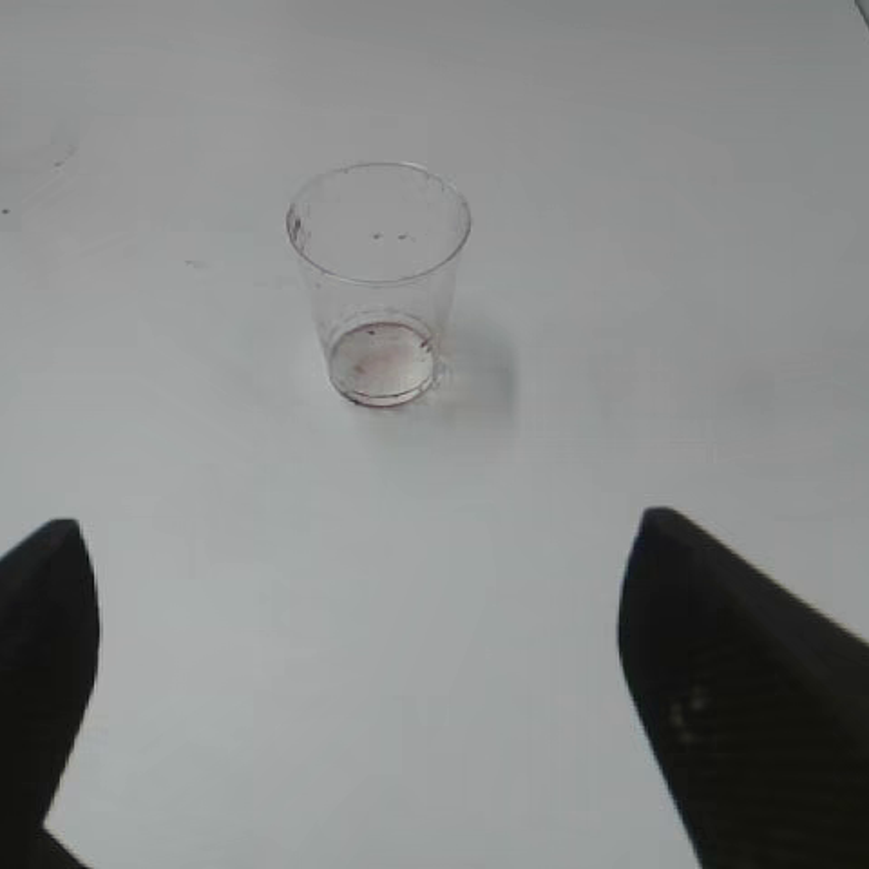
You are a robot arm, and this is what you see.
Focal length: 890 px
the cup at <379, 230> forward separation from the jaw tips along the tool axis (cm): 29.2
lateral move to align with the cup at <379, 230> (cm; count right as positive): 1.2
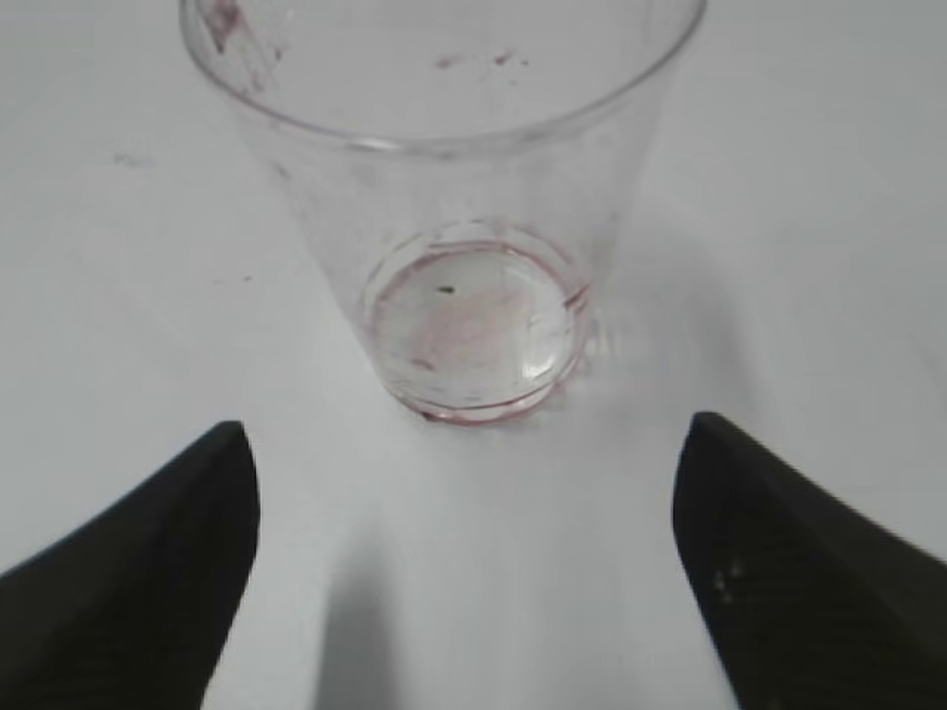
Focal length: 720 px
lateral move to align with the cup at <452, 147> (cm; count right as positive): -0.2
